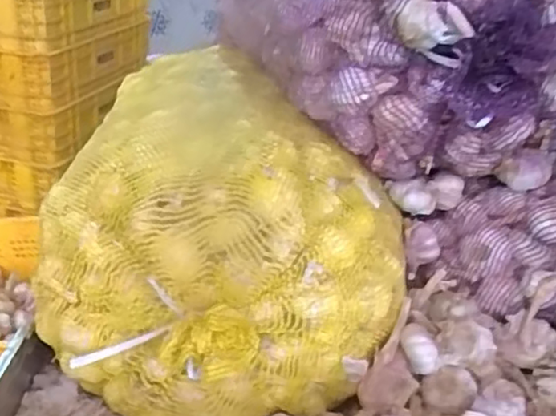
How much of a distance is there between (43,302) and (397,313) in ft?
1.091

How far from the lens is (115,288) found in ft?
1.736

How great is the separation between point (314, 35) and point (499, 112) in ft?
0.582

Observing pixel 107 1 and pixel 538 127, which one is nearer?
pixel 538 127

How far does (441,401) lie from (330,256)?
0.546ft

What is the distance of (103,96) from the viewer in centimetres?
172.5

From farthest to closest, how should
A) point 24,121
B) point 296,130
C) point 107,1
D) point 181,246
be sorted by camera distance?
point 107,1 → point 24,121 → point 296,130 → point 181,246

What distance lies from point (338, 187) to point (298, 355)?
15.4 centimetres

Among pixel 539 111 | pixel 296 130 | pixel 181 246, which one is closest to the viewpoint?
pixel 181 246

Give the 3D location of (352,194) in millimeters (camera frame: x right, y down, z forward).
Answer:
(66, -11, 580)

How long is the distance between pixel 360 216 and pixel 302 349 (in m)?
0.129

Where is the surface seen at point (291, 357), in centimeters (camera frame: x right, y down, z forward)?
(1.1, 13.2, 54.5)

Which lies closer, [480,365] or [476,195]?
[480,365]

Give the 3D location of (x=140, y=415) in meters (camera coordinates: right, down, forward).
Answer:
(-0.124, 0.188, 0.546)

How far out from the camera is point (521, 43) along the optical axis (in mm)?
504

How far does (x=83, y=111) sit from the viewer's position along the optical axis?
66.72 inches

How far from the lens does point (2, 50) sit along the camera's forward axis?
146.2cm

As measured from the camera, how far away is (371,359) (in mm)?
578

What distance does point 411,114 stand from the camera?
562 mm

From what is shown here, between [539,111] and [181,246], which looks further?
[539,111]

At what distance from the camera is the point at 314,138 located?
2.028ft

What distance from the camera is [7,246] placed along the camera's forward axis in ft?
3.821

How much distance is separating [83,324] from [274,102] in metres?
0.317
